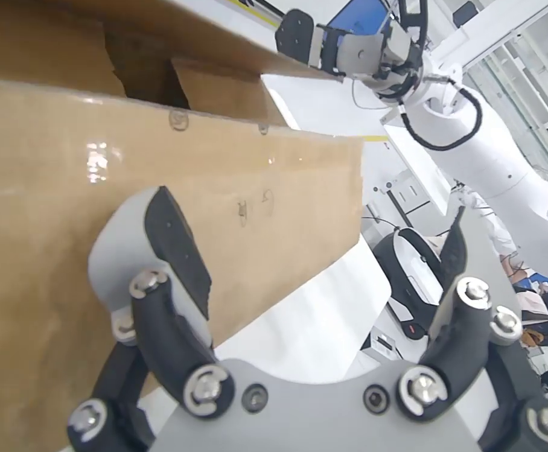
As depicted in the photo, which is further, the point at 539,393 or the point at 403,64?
the point at 403,64

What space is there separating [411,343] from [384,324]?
327mm

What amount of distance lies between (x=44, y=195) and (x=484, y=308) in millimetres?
142

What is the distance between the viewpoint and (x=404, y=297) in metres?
1.748

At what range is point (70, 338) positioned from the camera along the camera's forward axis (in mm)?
113

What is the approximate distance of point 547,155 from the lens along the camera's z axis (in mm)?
4895

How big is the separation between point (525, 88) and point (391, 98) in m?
7.029

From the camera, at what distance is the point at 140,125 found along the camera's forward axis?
125 millimetres

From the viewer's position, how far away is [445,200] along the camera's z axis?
157.7 centimetres

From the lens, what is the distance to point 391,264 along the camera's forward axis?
1801 millimetres

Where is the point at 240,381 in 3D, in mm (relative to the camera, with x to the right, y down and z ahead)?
(-7, 34, 67)

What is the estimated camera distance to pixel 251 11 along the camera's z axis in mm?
2529

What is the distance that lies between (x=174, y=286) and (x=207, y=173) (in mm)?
83

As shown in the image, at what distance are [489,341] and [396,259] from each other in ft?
6.040

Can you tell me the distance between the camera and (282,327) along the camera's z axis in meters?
0.418

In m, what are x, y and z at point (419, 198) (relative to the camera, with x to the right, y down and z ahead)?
(1.429, -0.260, 2.679)

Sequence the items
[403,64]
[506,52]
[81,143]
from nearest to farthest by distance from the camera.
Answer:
[81,143] < [403,64] < [506,52]

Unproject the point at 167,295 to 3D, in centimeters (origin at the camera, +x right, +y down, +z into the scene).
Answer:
(-2.8, 1.8, 8.1)

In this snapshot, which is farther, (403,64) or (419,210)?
(419,210)

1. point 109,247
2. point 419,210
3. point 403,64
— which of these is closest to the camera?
point 109,247

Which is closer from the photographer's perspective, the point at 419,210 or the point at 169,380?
the point at 169,380

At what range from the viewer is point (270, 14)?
2.795 m

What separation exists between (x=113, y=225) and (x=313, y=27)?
284 mm
